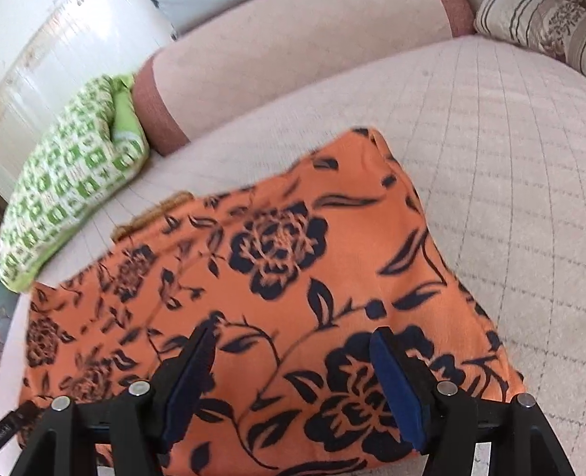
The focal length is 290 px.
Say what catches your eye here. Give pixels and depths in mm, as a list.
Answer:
- pink bolster (284, 61): 484 mm

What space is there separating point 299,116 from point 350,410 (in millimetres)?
379

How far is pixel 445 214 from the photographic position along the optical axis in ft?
0.632

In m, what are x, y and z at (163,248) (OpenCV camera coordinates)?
(-0.127, 0.010, 0.268)

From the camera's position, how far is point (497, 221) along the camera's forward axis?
0.168 m

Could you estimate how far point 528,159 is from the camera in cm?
18.6

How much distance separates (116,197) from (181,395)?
584mm

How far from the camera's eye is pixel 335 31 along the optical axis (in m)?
0.453

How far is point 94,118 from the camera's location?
456 millimetres

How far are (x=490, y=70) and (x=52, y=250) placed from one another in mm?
878

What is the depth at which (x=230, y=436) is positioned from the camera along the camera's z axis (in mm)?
123

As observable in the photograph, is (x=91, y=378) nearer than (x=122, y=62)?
Yes

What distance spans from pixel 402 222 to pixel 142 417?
15.4cm

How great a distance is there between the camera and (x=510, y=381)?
3.44 inches

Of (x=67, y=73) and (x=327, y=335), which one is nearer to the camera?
(x=327, y=335)

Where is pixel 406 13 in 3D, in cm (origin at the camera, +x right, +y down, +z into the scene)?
(22.8, -45.2, 42.4)

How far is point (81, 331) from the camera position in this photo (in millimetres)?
246

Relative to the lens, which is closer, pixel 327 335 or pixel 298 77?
pixel 327 335
